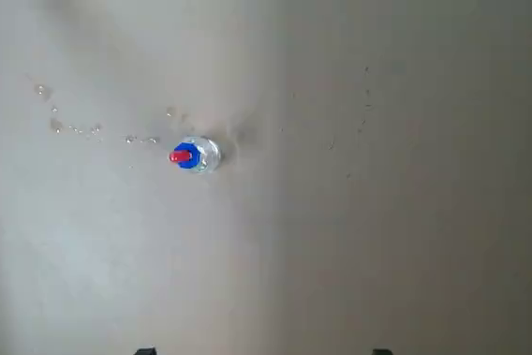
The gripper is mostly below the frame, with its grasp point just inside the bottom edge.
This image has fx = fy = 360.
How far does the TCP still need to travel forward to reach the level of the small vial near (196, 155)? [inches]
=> 14.0in more.
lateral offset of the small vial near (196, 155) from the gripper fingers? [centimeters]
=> My estimate is 11.8cm left.
